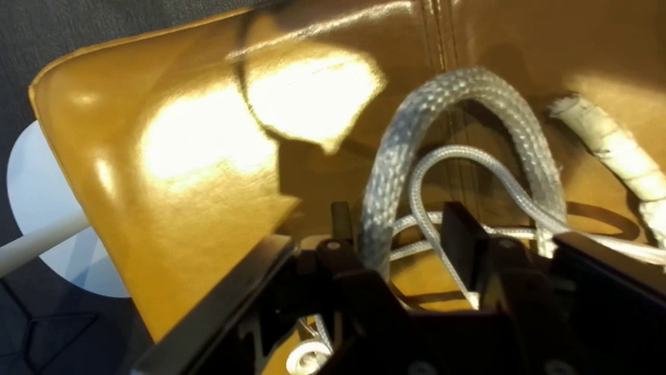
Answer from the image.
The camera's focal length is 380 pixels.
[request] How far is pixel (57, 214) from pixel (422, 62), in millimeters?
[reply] Just about 1372 millimeters.
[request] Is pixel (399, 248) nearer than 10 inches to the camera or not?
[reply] Yep
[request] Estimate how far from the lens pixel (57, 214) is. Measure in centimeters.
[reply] Its depth is about 120.3 centimeters.
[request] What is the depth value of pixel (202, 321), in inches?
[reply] I'd estimate 3.5 inches.
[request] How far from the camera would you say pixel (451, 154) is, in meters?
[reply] I'd estimate 0.189 meters.
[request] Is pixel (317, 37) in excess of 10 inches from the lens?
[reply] Nope
